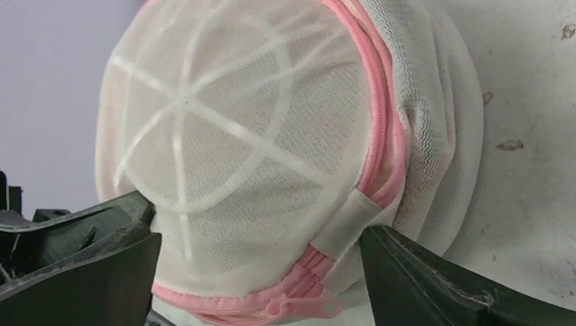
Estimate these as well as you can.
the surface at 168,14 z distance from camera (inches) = 7.5
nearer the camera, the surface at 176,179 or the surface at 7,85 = surface at 176,179
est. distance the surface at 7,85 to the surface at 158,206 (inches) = 23.9
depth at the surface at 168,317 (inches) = 22.9
